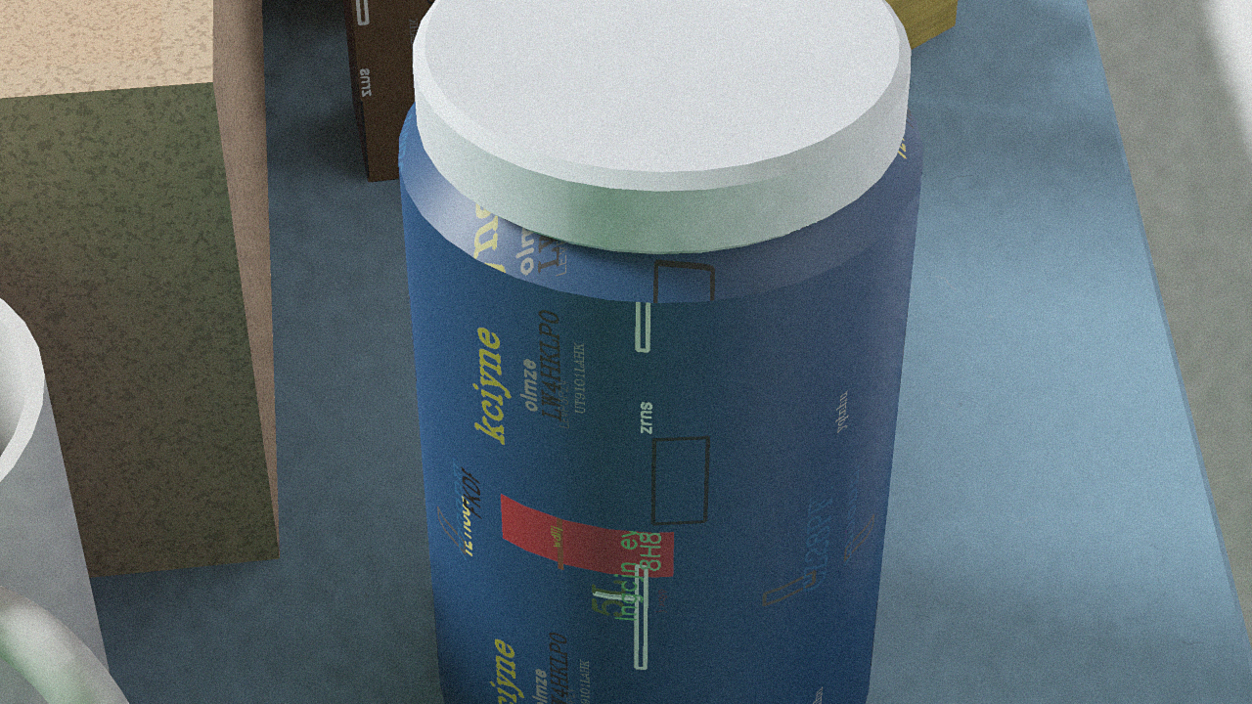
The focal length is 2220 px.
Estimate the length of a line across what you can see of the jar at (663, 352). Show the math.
Physical span ≈ 8.2 cm
Endpoints: (414, 352), (903, 352)
Span in pixels = 903 − 414 = 489 px
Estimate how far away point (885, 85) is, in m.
0.340
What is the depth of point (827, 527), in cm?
37.5
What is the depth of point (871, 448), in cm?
37.5
